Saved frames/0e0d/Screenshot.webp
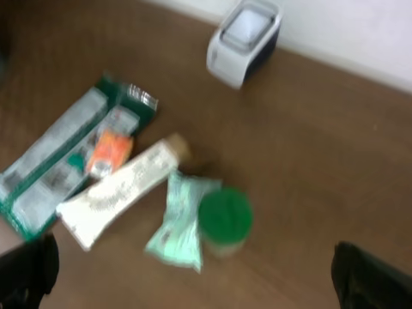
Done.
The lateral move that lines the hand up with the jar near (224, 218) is 4.1 centimetres right.
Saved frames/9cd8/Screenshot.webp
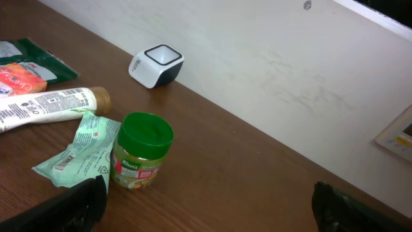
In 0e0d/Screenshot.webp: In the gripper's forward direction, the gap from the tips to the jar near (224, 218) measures 19.5 centimetres.
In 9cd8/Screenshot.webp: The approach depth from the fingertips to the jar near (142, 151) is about 12.8 centimetres.
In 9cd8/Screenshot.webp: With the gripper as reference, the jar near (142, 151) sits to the left.
